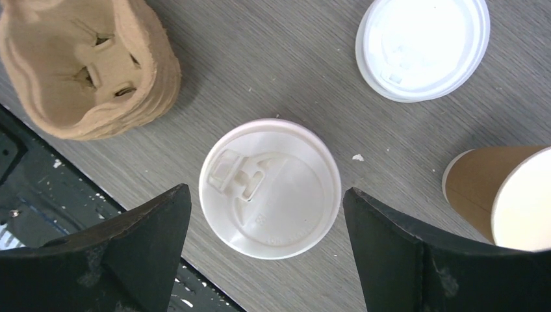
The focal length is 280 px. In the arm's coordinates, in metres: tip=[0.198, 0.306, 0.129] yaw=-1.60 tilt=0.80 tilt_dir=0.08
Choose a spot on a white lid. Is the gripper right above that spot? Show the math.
White lid: pixel (270, 178)
Where the gripper would land: (269, 188)
Gap right in the picture ≈ 0.001 m
Gap up in the picture ≈ 0.006 m
Picture right, in the arm's axes = (cos(yaw), sin(yaw)) = (cos(-1.60), sin(-1.60)) = (-0.029, -1.000)
Picture up, in the arm's axes = (-sin(yaw), cos(yaw)) = (1.000, -0.029)
Move = gap right · picture right + gap up · picture up = 0.001 · (-0.029, -1.000) + 0.006 · (1.000, -0.029) = (0.006, -0.001) m
Target = tip + move = (0.198, 0.306) + (0.006, -0.001) = (0.204, 0.305) m
Length of the move = √(0.006² + (-0.001)²) = 0.006 m
Lined up (within 0.02 m)? 0.006 < 0.02, so yes
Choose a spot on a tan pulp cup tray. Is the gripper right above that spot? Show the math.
Tan pulp cup tray: pixel (88, 58)
Where the gripper would land: (269, 188)
Gap right in the picture ≈ -0.157 m
Gap up in the picture ≈ 0.094 m
Picture right, in the arm's axes = (cos(yaw), sin(yaw)) = (cos(-1.60), sin(-1.60)) = (-0.029, -1.000)
Picture up, in the arm's axes = (-sin(yaw), cos(yaw)) = (1.000, -0.029)
Move = gap right · picture right + gap up · picture up = -0.157 · (-0.029, -1.000) + 0.094 · (1.000, -0.029) = (0.099, 0.154) m
Target = tip + move = (0.198, 0.306) + (0.099, 0.154) = (0.297, 0.460) m
Length of the move = √(0.099² + 0.154²) = 0.183 m
Lined up (within 0.02 m)? 0.183 ≥ 0.02, so no
